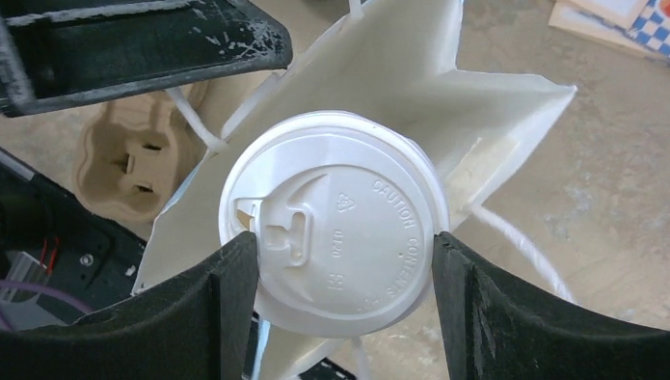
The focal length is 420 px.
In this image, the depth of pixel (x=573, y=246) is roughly 16.4 inches.
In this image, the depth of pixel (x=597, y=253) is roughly 16.3 inches.
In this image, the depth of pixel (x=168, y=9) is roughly 5.2 inches.
